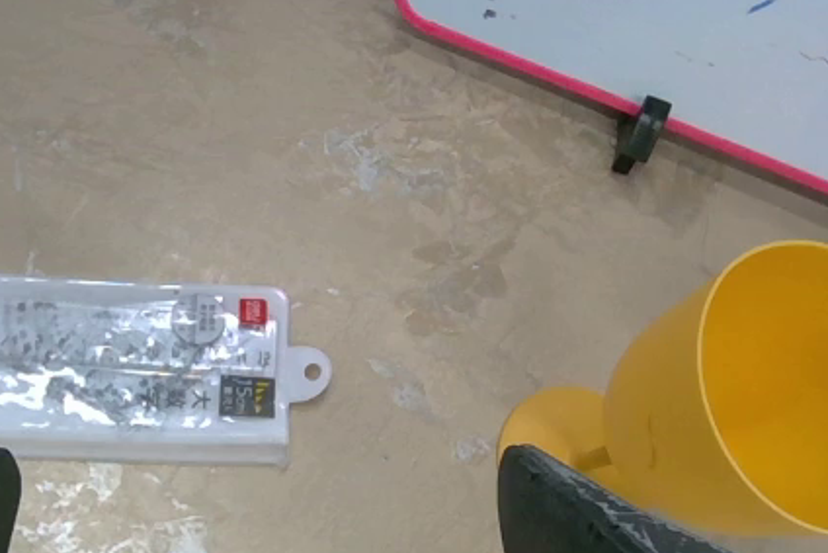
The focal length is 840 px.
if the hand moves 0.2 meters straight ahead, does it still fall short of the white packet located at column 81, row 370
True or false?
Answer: false
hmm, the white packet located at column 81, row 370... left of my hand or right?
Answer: left
